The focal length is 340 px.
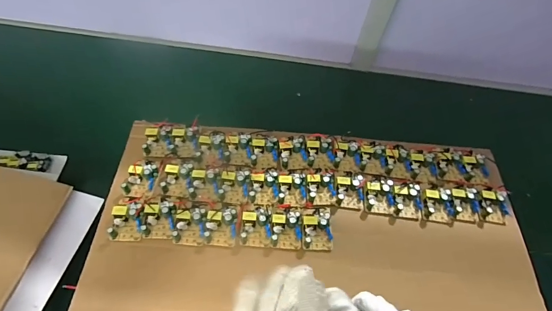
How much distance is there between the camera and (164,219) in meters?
0.397

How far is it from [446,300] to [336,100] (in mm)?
554

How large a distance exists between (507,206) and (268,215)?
304 mm

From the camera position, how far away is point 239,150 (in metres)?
0.451

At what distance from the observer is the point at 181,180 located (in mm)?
423

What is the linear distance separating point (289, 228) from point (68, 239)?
0.342m

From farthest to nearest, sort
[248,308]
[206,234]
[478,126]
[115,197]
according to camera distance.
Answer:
[478,126]
[115,197]
[206,234]
[248,308]

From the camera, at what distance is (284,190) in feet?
1.384

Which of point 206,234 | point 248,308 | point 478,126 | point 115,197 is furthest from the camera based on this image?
point 478,126

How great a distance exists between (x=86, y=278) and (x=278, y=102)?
63.8 cm

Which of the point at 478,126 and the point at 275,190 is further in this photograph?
the point at 478,126

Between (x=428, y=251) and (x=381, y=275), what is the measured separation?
0.226ft

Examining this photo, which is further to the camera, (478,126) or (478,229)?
(478,126)

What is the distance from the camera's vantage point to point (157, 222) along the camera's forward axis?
39.4 centimetres

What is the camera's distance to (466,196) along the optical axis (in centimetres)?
42.7

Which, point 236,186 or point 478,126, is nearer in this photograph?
point 236,186

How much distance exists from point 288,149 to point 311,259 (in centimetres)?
15.8

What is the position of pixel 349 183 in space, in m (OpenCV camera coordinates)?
(0.092, 0.036, 0.425)

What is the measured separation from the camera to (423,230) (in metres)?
0.428

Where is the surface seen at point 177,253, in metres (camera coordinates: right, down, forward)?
(-0.111, 0.110, 0.381)

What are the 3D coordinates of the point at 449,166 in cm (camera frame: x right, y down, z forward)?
(23.7, 1.6, 46.4)

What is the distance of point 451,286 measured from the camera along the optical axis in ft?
1.313

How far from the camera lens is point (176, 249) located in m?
0.383
